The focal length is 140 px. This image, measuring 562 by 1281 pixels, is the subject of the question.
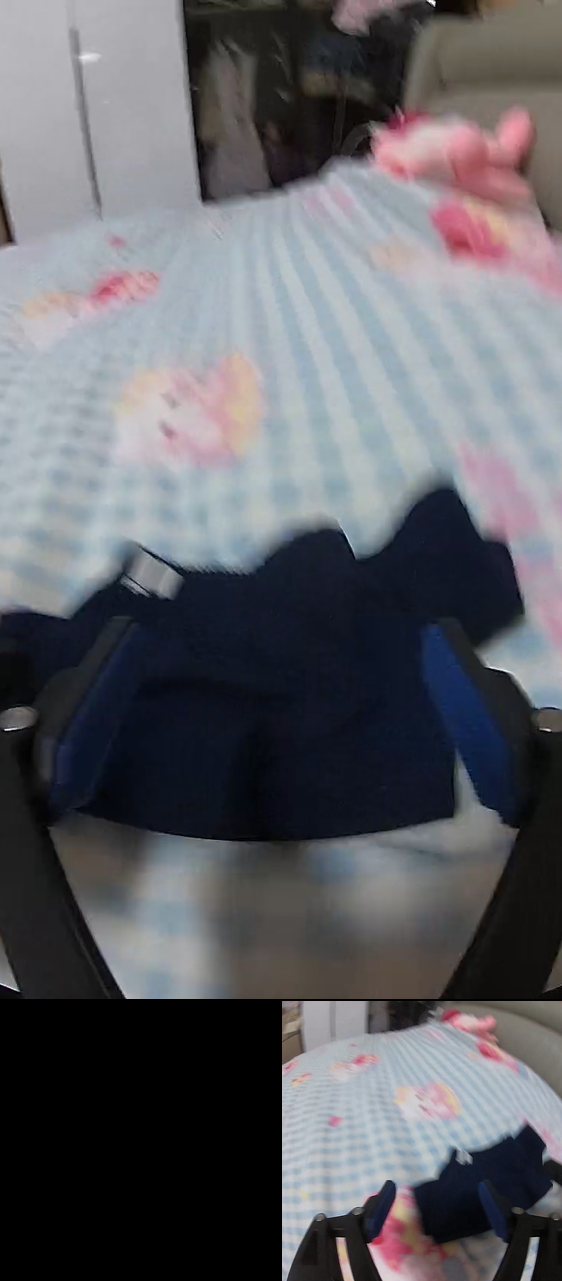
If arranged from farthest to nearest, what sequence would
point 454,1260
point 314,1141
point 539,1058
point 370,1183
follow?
point 539,1058
point 314,1141
point 370,1183
point 454,1260

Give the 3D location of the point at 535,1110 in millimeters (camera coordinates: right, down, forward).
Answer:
(284, -82, 273)

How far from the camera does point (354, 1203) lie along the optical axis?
184 millimetres

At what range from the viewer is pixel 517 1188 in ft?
0.557

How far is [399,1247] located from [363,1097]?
33.0 centimetres

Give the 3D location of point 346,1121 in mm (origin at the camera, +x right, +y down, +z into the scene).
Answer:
(-167, -44, 283)

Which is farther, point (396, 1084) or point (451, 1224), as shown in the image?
point (396, 1084)

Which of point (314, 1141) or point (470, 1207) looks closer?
point (470, 1207)

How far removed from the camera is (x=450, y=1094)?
322 millimetres

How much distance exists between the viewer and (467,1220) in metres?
0.160

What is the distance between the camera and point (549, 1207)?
0.138 m

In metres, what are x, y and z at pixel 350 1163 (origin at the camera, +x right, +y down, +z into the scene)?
(-0.125, 0.037, 0.223)

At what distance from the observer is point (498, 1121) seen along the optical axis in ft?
0.889

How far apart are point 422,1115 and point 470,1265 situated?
0.289m

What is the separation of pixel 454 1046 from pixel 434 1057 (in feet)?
0.390

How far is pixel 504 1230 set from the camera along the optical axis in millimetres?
59

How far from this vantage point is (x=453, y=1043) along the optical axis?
1.505 ft

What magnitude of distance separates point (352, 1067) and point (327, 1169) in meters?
0.412

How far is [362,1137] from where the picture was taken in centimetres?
25.8

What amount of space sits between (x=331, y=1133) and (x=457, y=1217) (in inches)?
11.12

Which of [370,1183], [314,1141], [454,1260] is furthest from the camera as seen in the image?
[314,1141]

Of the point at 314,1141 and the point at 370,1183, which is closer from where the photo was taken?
the point at 370,1183

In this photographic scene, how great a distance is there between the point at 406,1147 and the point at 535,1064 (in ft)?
1.813
